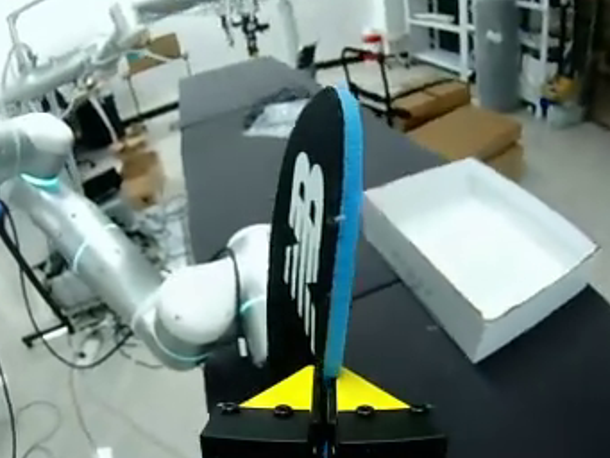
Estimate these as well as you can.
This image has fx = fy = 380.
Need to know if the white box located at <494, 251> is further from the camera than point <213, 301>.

Yes

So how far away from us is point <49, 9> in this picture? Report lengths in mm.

3219 millimetres

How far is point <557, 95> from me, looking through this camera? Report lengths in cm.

261.5 centimetres

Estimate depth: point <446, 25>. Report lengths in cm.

383.5 centimetres

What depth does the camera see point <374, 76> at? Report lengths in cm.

451.4 centimetres

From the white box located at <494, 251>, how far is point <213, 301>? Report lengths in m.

0.539 metres

